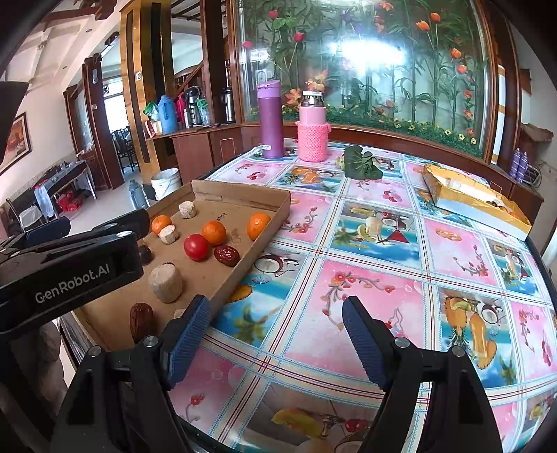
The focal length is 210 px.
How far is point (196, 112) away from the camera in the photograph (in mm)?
1512

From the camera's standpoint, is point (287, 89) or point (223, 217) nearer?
point (223, 217)

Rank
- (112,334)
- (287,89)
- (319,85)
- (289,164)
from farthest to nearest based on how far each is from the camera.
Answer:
(287,89) → (319,85) → (289,164) → (112,334)

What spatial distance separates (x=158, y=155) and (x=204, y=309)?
2227 millimetres

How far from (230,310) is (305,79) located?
145.0 centimetres

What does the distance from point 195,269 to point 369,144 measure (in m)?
1.29

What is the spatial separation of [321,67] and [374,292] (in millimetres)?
1420

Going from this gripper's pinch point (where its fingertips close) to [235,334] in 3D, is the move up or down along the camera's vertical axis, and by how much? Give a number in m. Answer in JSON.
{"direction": "down", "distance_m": 0.047}

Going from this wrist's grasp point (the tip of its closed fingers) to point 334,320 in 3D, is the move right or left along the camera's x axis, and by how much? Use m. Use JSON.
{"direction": "right", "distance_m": 0.053}

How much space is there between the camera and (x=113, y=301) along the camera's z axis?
0.19 metres

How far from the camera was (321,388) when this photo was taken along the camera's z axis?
0.430 feet

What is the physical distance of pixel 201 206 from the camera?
0.36 metres

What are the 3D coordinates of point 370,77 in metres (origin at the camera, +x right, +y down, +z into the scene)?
(0.594, -1.014, 0.945)

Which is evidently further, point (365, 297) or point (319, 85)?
point (319, 85)

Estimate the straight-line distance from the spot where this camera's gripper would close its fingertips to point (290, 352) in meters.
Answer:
0.06

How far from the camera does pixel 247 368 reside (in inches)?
5.85

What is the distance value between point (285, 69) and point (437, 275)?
4.896 feet

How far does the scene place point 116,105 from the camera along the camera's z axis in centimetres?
268.4

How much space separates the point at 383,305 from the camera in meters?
0.19

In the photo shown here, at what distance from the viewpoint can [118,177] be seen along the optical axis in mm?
2828

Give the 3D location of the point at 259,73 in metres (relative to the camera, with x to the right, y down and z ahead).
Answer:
(-0.114, -1.186, 1.173)

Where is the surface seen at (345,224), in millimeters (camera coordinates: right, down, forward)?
(101, -23, 298)

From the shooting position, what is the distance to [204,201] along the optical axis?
37.2 cm

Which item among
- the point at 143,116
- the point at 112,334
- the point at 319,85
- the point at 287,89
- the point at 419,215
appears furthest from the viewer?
the point at 143,116

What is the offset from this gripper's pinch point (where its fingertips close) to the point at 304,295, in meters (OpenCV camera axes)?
(0.027, 0.018, 0.077)

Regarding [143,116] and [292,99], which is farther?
[143,116]
